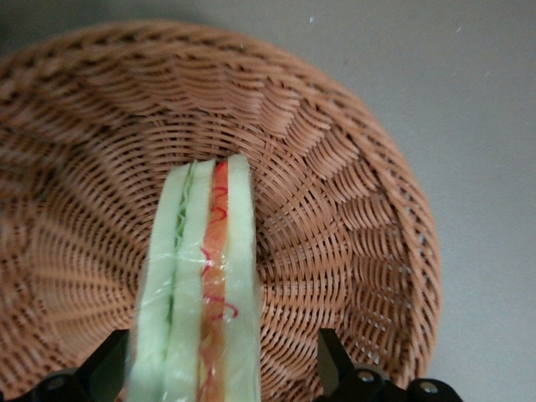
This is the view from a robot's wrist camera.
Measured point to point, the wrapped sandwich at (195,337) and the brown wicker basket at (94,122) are 14 cm apart.
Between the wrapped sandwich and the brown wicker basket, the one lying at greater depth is the brown wicker basket.
